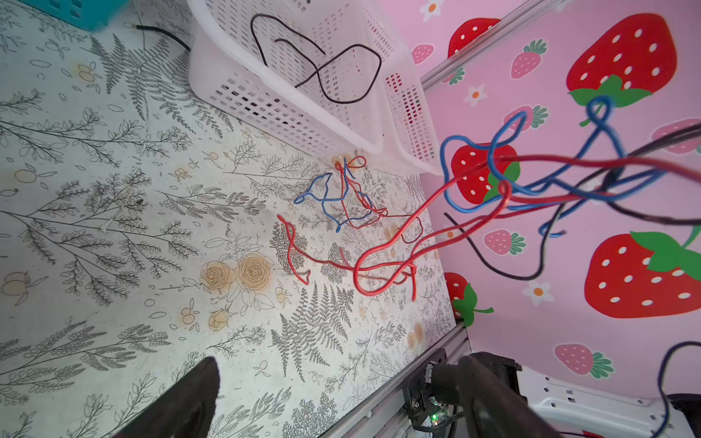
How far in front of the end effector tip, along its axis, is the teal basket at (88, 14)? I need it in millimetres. About 183 mm
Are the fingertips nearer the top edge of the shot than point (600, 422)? Yes
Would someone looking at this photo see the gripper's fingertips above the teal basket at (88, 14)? No
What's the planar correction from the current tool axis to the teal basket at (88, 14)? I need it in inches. 7.6 in to the left, 5.6 in up
